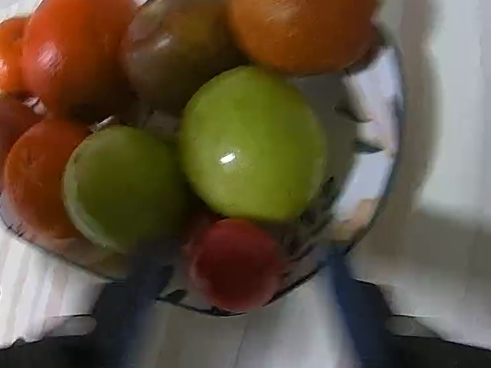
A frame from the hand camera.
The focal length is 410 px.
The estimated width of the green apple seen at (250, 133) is 5 cm.
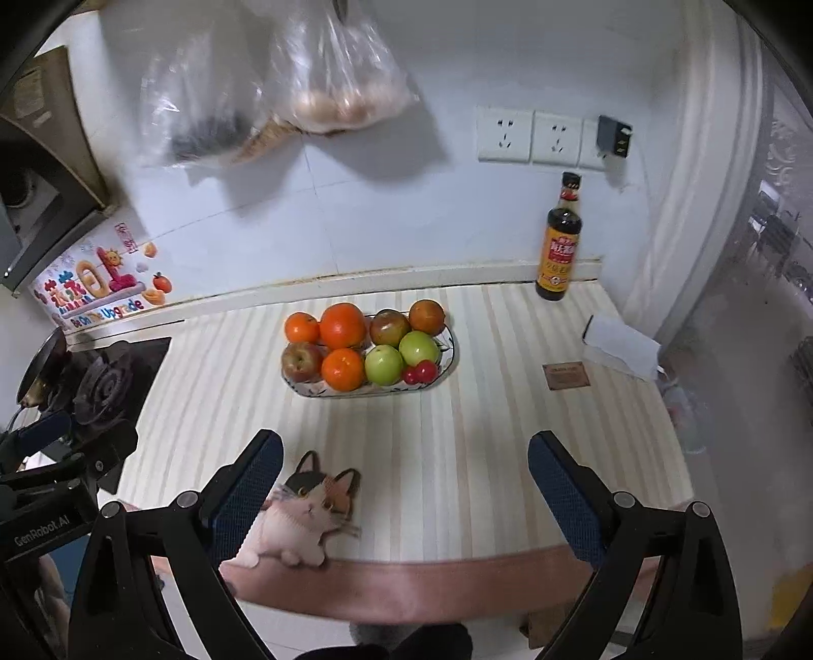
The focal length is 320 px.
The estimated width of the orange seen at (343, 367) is 6 cm.
